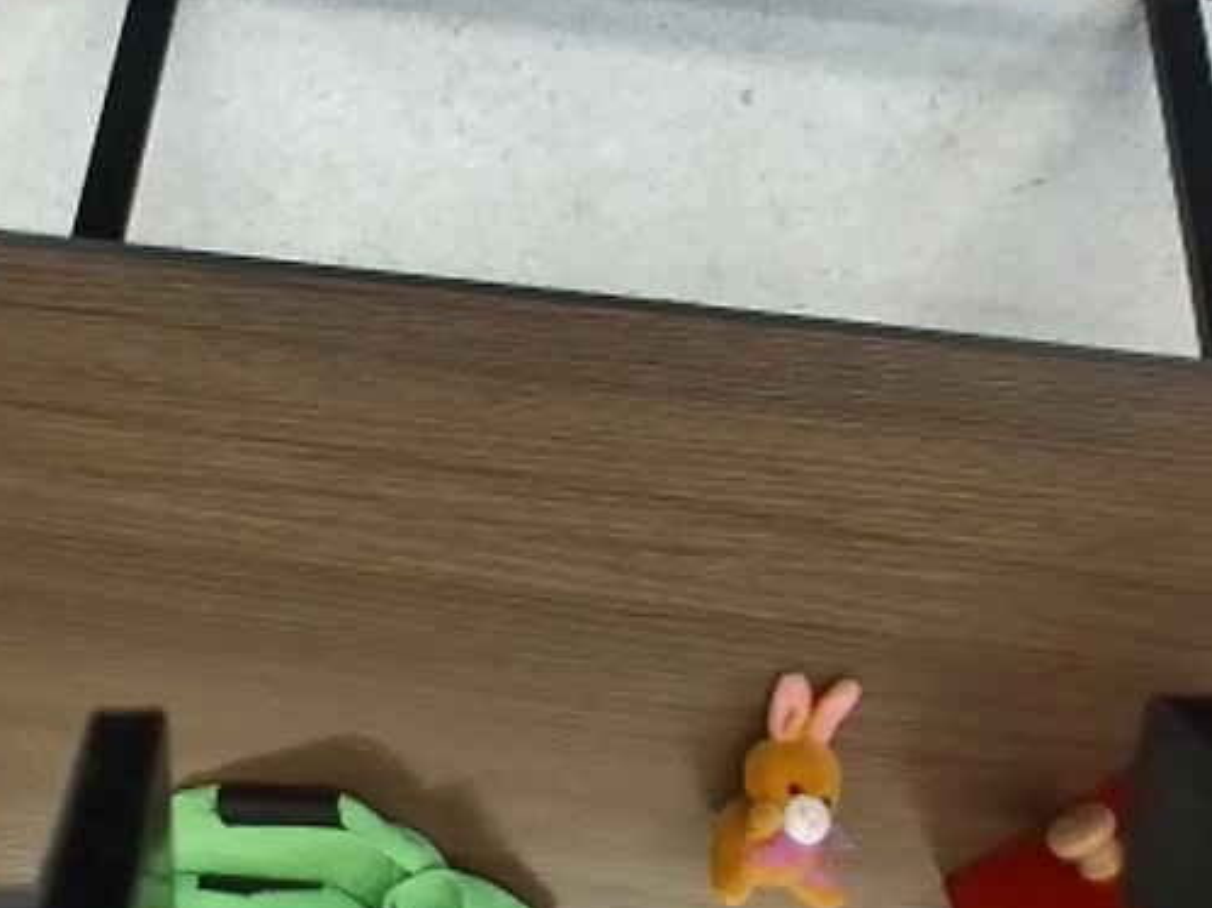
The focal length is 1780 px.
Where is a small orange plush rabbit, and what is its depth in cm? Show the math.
Location: (773, 826)
Edges: (777, 884), (794, 673)
Span in the image = sqrt((794 - 777)^2 + (884 - 673)^2) = 212 px
Real span: about 8.2 cm
Depth = focal length * real span / span in the image = 1780 * 8.2 / 212 = 68.8 cm
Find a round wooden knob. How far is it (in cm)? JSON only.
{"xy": [1086, 821], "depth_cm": 69.6}
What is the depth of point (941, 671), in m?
0.683
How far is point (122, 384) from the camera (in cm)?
66.6
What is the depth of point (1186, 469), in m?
0.636
